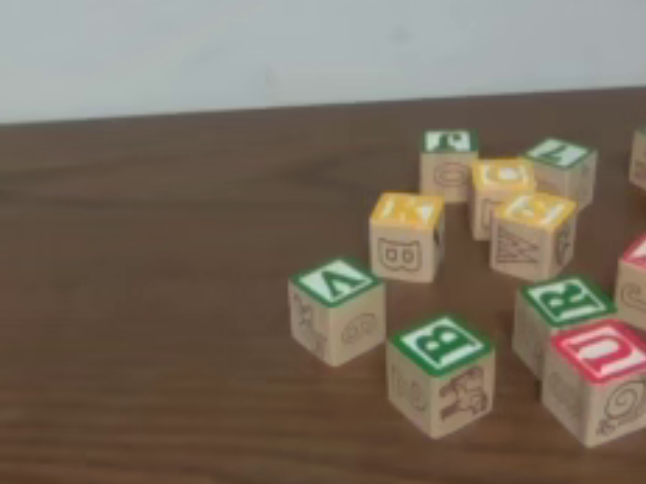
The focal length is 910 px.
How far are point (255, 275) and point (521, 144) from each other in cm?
19.8

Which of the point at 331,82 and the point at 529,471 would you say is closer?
the point at 529,471

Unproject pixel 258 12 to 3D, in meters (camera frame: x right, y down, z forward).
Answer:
(-0.042, -0.148, 0.589)

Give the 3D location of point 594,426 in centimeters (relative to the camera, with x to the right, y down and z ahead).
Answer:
(9.6, 6.6, 32.7)

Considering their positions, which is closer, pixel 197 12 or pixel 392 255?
pixel 392 255

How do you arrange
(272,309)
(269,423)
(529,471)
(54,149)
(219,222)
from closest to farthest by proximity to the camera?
(529,471), (269,423), (272,309), (219,222), (54,149)

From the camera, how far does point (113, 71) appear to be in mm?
609

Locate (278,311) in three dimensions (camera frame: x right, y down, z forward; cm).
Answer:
(-2.1, 3.2, 41.4)

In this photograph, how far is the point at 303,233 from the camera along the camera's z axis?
1.559 feet

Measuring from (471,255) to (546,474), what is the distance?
14.5cm

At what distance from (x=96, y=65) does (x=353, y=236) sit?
0.811 ft

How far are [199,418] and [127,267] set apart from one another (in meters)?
0.124

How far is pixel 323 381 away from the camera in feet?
1.219

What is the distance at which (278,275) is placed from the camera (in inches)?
17.40

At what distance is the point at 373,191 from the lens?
19.96 inches

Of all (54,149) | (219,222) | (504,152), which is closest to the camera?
(219,222)

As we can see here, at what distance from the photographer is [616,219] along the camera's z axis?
468 millimetres

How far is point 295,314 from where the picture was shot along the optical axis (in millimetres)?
387

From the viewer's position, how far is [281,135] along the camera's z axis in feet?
1.906

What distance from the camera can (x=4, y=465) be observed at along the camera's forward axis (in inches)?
13.33

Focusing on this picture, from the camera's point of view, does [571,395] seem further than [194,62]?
No

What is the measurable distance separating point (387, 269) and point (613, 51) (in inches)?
10.67

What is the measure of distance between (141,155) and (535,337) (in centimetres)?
30.2
